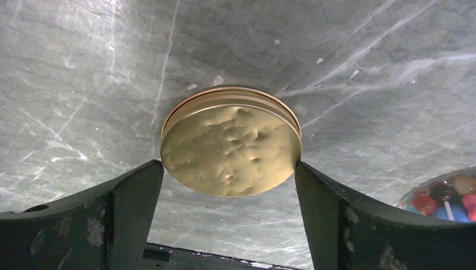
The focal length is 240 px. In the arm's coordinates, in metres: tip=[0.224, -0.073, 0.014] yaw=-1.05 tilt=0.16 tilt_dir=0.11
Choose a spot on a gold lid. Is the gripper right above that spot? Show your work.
Gold lid: pixel (232, 147)
Going straight down, the gripper lands at: (227, 164)
Error right in the picture ≈ 0.003 m
Error up in the picture ≈ 0.018 m
Picture right, in the arm's axes = (cos(yaw), sin(yaw)) = (cos(-1.05), sin(-1.05)) = (0.498, -0.867)
Picture up, in the arm's axes = (-sin(yaw), cos(yaw)) = (0.867, 0.498)
Move = error right × picture right + error up × picture up = 0.003 × (0.498, -0.867) + 0.018 × (0.867, 0.498) = (0.017, 0.006) m
Goal = tip + move = (0.224, -0.073) + (0.017, 0.006) = (0.241, -0.067) m
Distance to move = √(0.017² + 0.006²) = 0.018 m
Lined up (within 0.02 m)? 0.018 < 0.02, so yes
